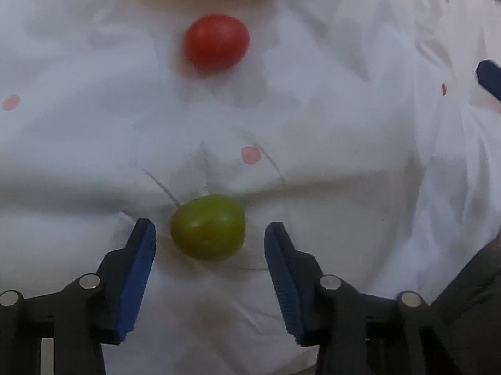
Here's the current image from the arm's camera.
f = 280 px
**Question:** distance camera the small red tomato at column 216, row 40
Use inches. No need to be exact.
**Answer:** Approximately 5 in.

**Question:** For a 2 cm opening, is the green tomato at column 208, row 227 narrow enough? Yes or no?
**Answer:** no

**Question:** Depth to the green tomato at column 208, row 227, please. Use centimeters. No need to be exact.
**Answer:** The green tomato at column 208, row 227 sits about 11 cm away.

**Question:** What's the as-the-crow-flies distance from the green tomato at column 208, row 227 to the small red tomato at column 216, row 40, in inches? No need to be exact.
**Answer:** It's about 4 in.

